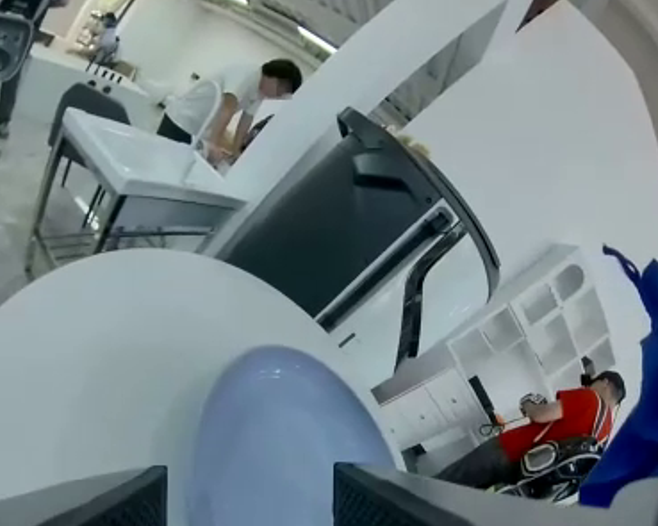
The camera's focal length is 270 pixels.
Question: What's the depth of the point at [339, 302] in this frame (cm)?
Answer: Around 78.1 centimetres.

Question: Is the point at [443, 398] nearer to the camera than the point at [418, 327], or the other way round?
Answer: the point at [418, 327]

Question: How far from the camera would you say the point at [81, 289] is (cm)?
Answer: Roughly 13.5 centimetres.

Question: If I'm looking through this camera, how far away is the point at [98, 209] (cm)?
Answer: Roughly 129.0 centimetres.

Question: When you look at this picture and think about how far things are from the camera, which would you say is nearer, the point at [286, 200] or the point at [214, 193]?
Answer: the point at [286, 200]

